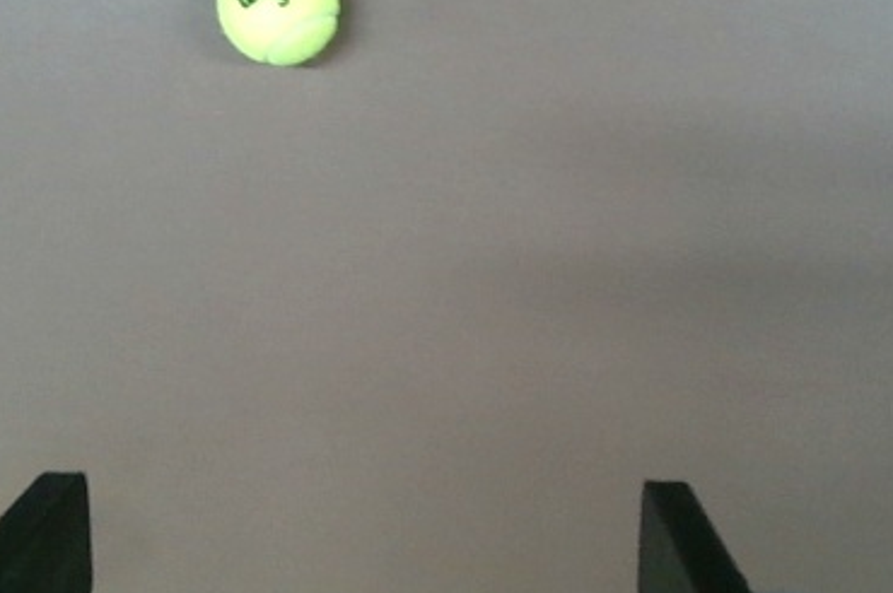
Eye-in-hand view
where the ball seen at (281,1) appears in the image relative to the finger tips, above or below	above
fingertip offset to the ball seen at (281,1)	left 0.07m, up 0.13m, forward 0.37m
